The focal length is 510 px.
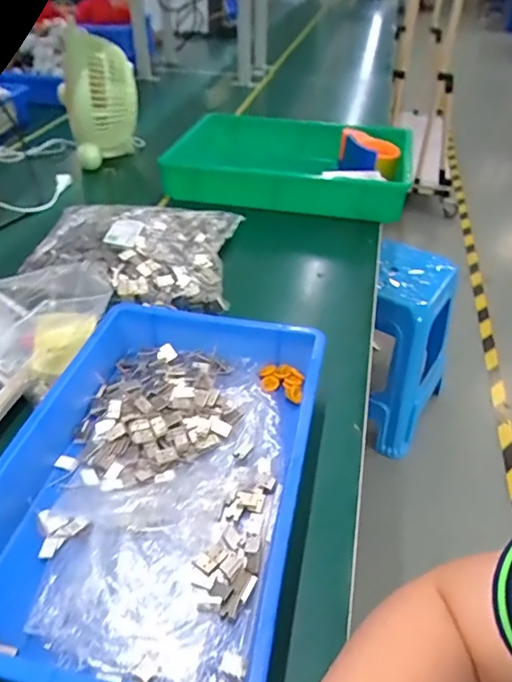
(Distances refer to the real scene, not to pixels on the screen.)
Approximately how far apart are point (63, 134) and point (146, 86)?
67.9cm

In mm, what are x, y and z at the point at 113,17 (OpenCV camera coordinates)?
(-453, -1034, 1622)

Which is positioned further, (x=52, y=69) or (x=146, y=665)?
(x=52, y=69)

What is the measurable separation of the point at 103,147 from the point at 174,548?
87.1 cm

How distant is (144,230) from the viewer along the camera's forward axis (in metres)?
0.714

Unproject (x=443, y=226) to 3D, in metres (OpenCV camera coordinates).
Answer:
(0.982, -0.602, 2.667)

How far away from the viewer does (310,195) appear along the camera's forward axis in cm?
87.2

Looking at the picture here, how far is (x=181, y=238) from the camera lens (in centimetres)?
75.1

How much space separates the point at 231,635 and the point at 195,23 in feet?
6.444

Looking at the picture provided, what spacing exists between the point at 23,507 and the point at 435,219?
102.39 inches

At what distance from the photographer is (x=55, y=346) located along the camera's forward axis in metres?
0.538

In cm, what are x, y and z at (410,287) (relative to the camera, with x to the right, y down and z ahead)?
(37.4, -13.0, 123.5)

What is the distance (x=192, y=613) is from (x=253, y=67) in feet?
5.586

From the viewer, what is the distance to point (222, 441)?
49.3cm

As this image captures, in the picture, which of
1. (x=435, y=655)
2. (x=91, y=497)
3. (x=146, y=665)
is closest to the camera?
(x=435, y=655)

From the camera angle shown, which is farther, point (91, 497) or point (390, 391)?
point (390, 391)

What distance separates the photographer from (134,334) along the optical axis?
595mm

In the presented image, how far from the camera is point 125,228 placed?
0.700 m

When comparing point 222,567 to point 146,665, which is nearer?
point 146,665

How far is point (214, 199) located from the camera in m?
0.936

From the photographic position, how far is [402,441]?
1.401 metres

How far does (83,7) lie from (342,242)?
4.477 feet

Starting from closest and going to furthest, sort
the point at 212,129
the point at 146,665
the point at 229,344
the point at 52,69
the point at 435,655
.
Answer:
the point at 435,655, the point at 146,665, the point at 229,344, the point at 212,129, the point at 52,69
